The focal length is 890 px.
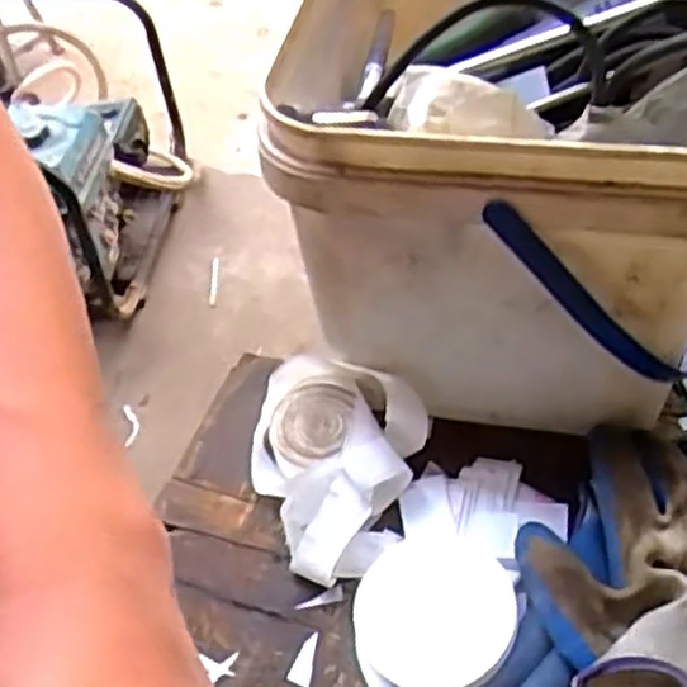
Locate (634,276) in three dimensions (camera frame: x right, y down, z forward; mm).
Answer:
(122, -28, 371)

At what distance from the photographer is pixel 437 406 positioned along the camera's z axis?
482 mm

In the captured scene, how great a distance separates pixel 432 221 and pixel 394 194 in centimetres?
1.9

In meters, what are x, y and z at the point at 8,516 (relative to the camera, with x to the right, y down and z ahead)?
(-0.080, 0.042, 0.215)

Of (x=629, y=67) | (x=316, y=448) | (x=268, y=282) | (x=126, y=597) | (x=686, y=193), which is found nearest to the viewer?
(x=126, y=597)

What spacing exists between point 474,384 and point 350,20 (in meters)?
0.200

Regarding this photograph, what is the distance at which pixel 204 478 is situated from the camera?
48.0 centimetres

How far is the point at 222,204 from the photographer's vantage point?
1.939 m

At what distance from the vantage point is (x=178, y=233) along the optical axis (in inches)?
73.48

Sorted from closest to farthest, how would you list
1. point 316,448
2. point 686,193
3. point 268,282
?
1. point 686,193
2. point 316,448
3. point 268,282

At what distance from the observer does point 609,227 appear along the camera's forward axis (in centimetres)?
34.4

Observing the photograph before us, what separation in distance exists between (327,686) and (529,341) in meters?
0.186

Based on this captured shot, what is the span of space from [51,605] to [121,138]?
5.368 feet

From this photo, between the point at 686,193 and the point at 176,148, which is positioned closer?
the point at 686,193

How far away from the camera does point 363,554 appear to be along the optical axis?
1.459 ft

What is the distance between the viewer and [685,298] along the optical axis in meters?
0.374

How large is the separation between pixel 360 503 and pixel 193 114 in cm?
229.4

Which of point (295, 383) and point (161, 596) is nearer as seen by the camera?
point (161, 596)

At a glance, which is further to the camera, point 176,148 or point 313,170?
point 176,148

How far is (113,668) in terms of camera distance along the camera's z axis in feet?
0.693

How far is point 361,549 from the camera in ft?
1.469

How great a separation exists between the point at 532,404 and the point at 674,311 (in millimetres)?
100

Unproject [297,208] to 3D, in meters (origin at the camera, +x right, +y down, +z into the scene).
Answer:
(-0.019, -0.056, 0.372)
